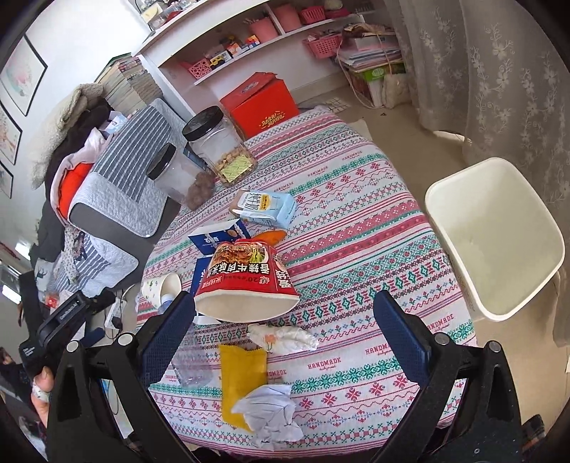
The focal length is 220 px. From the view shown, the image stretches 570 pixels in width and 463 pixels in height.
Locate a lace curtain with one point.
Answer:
[499, 71]

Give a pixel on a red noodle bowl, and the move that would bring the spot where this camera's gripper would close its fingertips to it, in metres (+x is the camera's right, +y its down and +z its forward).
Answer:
(246, 281), offset (-0.044, 0.017, 0.108)

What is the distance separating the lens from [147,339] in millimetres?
66

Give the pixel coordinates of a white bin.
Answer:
(495, 234)

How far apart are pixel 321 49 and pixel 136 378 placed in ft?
3.925

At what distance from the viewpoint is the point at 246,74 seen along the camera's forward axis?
0.960m

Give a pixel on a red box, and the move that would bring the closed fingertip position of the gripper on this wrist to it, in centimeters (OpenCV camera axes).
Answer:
[262, 101], offset (-9.7, -57.3, 65.4)

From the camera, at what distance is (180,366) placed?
12.00 inches

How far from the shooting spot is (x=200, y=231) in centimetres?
35.8

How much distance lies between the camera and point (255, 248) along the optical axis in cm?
28.0

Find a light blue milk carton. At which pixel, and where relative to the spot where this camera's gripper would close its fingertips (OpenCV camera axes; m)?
[265, 206], offset (-0.035, -0.081, 0.243)

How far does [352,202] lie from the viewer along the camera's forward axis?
1.083ft

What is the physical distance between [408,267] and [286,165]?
31.0 centimetres

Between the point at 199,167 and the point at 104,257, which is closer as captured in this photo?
the point at 199,167

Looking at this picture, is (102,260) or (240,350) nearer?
(240,350)

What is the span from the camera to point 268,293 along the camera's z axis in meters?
0.232

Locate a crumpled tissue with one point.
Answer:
(283, 338)

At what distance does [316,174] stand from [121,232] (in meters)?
0.630

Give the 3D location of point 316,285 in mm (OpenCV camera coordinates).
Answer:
(43, 71, 291)

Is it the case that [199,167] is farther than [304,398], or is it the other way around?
[199,167]

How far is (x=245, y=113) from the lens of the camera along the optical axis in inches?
31.39

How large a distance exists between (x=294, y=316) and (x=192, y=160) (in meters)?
0.410

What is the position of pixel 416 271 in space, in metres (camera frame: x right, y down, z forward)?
(0.164, 0.048, 0.237)
